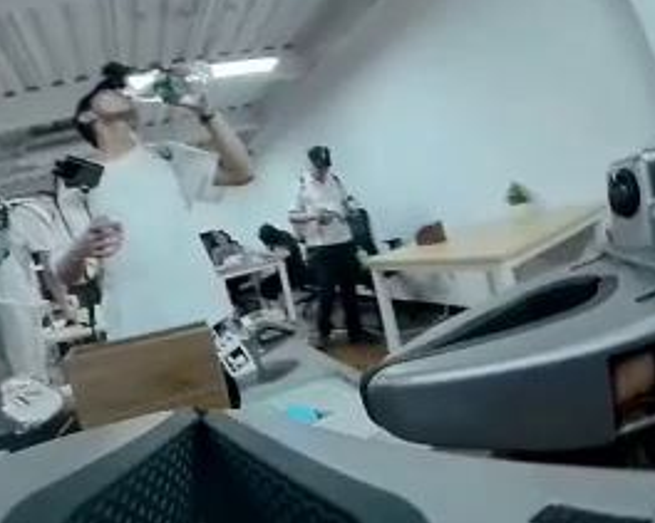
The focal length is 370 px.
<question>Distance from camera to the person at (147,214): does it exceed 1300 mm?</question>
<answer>no</answer>
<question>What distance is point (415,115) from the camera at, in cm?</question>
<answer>310 cm</answer>
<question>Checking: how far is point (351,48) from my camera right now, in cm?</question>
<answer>345 cm</answer>
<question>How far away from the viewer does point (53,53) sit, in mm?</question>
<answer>2314 mm</answer>
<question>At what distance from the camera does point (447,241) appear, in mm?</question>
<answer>2273 mm</answer>
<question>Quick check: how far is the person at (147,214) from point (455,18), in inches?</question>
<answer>102 in</answer>
